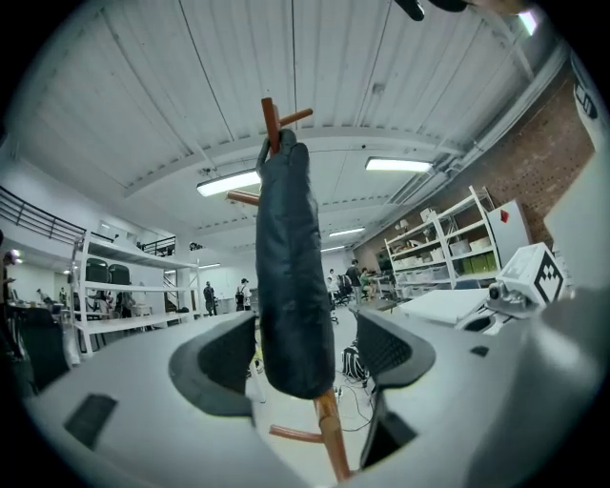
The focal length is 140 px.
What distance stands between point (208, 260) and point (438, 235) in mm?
6557

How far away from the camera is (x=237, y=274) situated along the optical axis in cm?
475.4

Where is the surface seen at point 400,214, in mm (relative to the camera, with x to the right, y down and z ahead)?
(2927, -868, 3914)

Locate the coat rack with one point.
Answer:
(329, 434)

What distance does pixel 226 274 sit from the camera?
471.9cm

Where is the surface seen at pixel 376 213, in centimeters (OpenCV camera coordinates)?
(213.0, -91.2, 404.9)

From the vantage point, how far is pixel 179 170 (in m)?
1.198

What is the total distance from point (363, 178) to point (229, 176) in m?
2.255

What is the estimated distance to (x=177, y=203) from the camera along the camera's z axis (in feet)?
6.197

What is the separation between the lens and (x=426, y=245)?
8.451 feet

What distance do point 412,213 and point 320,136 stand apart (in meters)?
3.620

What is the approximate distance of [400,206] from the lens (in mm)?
3883

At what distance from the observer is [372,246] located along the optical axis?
5.253m

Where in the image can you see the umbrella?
[289,276]

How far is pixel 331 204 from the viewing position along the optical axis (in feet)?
10.472

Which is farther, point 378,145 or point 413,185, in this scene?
point 413,185

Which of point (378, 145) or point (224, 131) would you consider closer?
point (224, 131)

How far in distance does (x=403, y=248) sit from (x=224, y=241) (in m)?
5.202

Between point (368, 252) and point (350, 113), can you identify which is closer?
point (350, 113)
